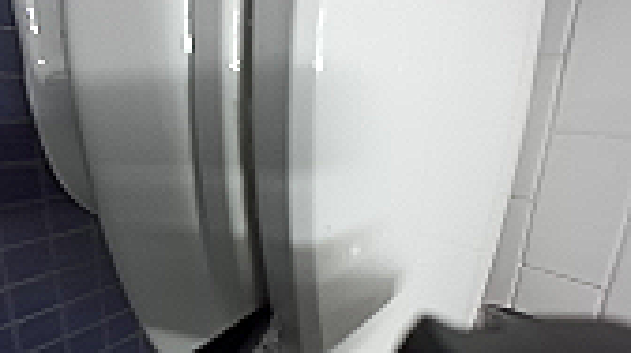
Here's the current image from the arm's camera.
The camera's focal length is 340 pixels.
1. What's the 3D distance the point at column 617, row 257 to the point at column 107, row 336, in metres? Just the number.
0.686
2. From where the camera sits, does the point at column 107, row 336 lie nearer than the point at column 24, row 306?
no
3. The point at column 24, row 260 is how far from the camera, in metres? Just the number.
0.428
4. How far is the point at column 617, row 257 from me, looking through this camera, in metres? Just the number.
0.353
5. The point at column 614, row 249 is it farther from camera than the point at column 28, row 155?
no
